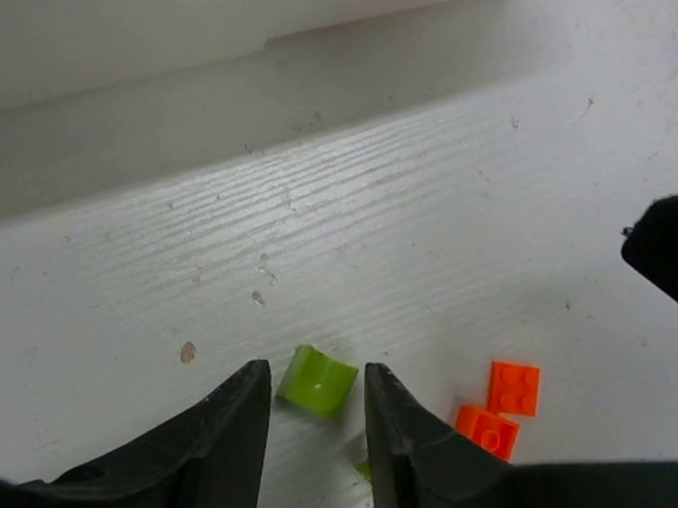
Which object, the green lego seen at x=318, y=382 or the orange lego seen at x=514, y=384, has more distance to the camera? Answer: orange lego
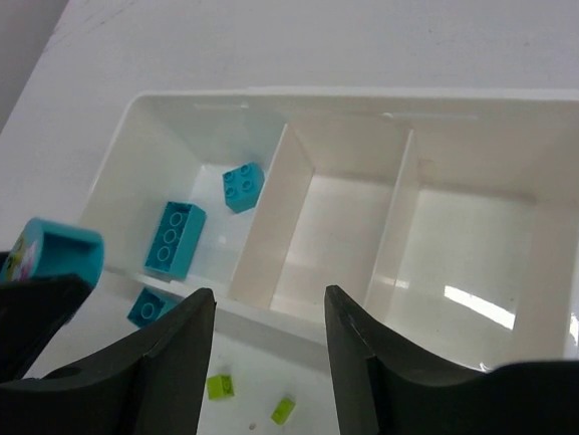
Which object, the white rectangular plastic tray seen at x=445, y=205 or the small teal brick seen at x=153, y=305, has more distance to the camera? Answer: small teal brick
